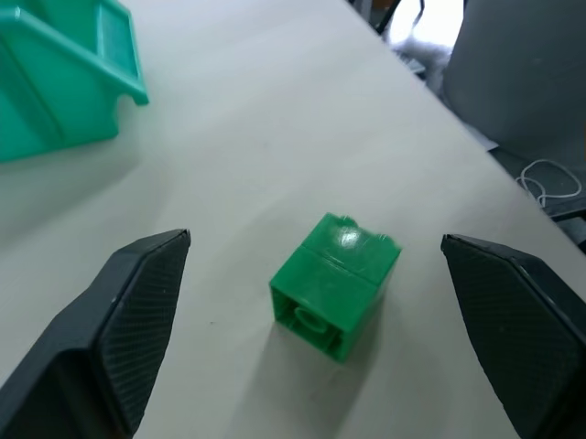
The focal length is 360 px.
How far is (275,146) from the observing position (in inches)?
8.27

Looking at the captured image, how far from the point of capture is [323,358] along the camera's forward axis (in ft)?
0.430

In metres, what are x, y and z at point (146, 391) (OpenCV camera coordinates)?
(-0.029, 0.034, 0.071)

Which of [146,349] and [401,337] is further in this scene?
[401,337]

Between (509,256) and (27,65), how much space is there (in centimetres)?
20.9

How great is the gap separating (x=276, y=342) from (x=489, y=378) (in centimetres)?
7.5

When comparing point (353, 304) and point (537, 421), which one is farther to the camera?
point (353, 304)

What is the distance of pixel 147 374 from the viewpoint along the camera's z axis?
71 millimetres

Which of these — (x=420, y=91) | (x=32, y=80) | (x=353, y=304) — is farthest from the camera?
(x=420, y=91)

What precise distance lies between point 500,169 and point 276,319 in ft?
0.492

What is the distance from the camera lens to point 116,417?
0.204 feet

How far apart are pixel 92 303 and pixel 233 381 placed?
7.8 centimetres

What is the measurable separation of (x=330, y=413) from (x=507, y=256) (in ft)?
0.265

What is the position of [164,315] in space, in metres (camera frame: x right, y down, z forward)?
(-0.028, 0.021, 0.080)

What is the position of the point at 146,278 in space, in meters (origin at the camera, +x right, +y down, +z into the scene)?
(-0.029, 0.011, 0.071)

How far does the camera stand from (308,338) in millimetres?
136

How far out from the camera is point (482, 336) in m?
0.083

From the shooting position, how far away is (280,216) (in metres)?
0.175

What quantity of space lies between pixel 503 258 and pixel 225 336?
9.9 cm

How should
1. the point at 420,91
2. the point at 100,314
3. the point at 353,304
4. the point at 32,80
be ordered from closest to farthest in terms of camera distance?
1. the point at 100,314
2. the point at 353,304
3. the point at 32,80
4. the point at 420,91

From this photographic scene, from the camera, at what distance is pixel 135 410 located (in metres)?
0.066

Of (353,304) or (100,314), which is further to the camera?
(353,304)

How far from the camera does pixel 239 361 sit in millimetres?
130
